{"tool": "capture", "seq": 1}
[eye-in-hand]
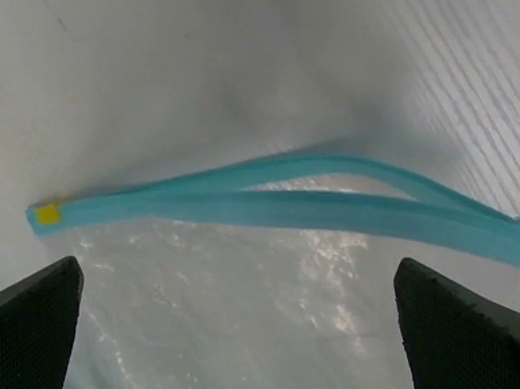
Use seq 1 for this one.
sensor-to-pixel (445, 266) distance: 25.8 centimetres
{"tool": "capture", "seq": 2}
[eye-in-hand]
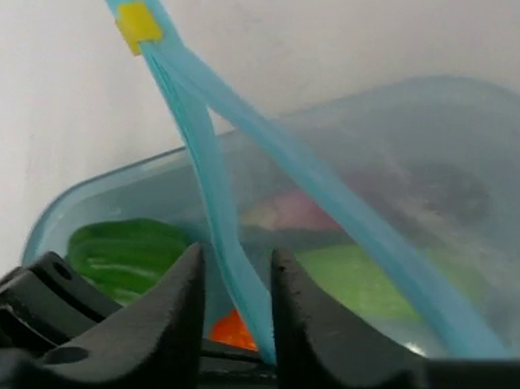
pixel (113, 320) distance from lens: 9.5 centimetres
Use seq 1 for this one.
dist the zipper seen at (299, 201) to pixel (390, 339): 9.3 centimetres
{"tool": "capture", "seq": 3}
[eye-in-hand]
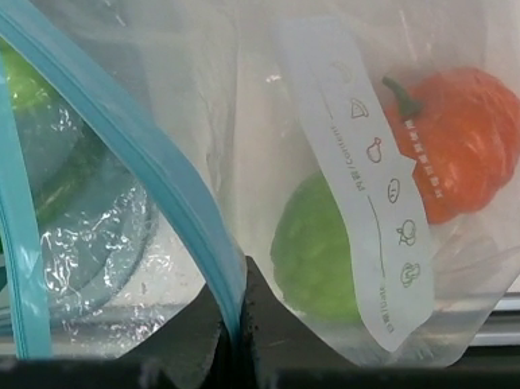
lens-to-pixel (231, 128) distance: 34.8 centimetres
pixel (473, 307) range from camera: 36.1 centimetres
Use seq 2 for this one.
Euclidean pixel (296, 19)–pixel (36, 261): 31.8 centimetres
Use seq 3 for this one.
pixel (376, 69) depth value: 33.8 centimetres
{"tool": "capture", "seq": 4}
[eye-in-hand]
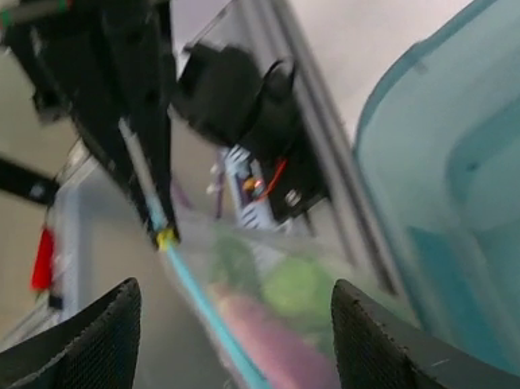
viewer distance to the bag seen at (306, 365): 29.5 centimetres
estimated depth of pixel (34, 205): 98.7 centimetres
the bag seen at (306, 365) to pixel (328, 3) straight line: 49.5 centimetres
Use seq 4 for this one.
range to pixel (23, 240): 160.8 centimetres
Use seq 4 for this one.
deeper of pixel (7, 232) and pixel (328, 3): pixel (7, 232)
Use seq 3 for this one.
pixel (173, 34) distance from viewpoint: 34.2 centimetres
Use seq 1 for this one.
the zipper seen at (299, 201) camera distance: 24.9 centimetres
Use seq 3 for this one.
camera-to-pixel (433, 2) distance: 33.0 centimetres
